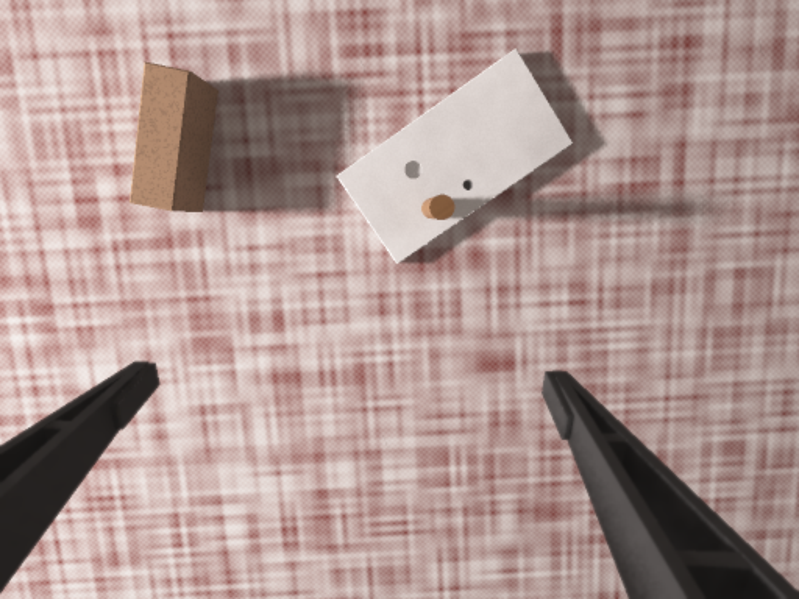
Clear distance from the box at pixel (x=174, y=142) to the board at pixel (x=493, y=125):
60 mm
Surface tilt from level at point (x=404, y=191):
0°
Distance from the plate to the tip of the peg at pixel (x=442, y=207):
50 mm
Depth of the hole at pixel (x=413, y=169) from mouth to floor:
3 mm
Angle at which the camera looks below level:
80°
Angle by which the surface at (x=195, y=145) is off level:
90°
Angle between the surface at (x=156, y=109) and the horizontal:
0°
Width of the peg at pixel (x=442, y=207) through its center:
9 mm
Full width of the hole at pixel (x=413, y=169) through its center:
8 mm
